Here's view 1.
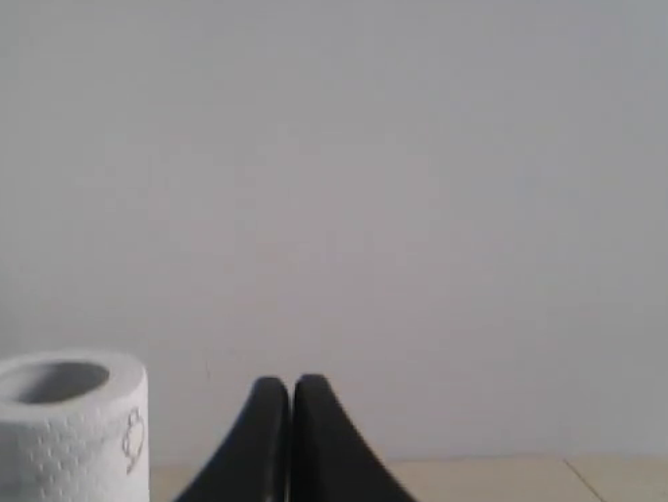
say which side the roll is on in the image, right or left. Left
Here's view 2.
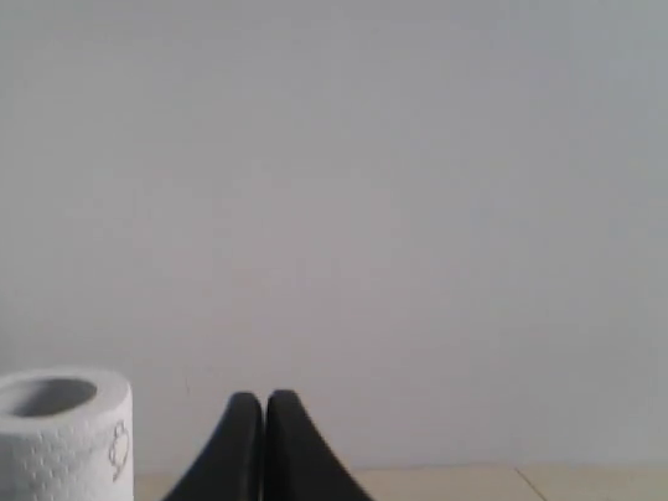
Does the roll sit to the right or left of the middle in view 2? Left
